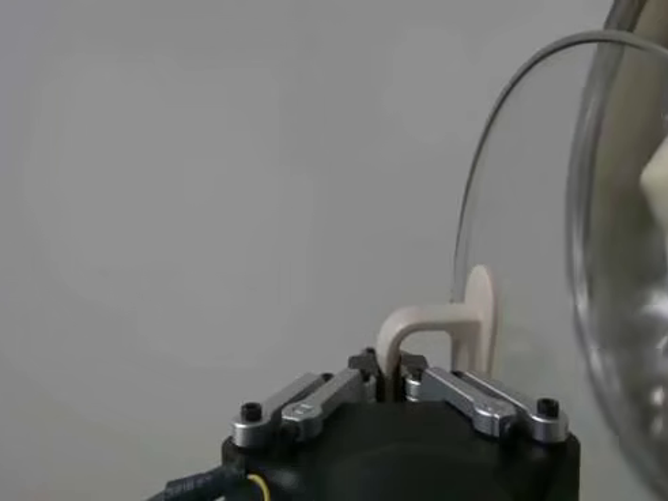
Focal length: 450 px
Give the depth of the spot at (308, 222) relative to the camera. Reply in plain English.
It's about 21.4 inches away.

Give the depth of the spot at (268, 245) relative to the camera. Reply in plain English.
It's about 21.9 inches away.

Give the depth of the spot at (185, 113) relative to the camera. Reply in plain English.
It's about 22.0 inches away.

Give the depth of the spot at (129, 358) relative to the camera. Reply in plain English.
It's about 23.7 inches away.

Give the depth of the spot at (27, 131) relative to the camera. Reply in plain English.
It's about 23.3 inches away.

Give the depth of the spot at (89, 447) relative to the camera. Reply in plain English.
It's about 24.7 inches away.

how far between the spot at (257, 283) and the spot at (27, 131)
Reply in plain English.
Close to 13.9 inches.

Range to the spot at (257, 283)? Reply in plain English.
It's about 22.2 inches away.

